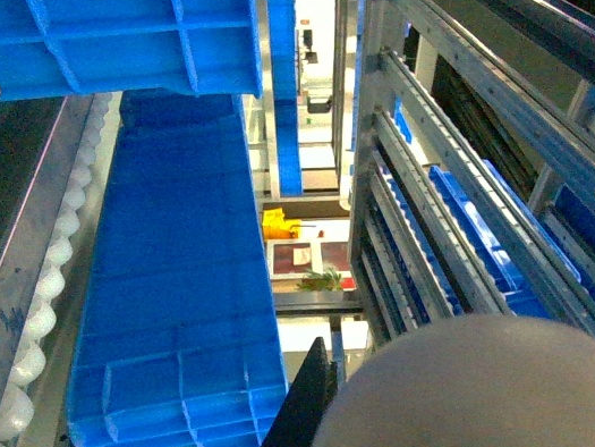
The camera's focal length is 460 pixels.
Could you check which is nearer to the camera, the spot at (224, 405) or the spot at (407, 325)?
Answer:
spot at (224, 405)
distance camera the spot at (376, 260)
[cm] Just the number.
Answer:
131.6
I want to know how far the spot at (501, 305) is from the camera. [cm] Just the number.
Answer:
65.0
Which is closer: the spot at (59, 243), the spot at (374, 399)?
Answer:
spot at (374, 399)
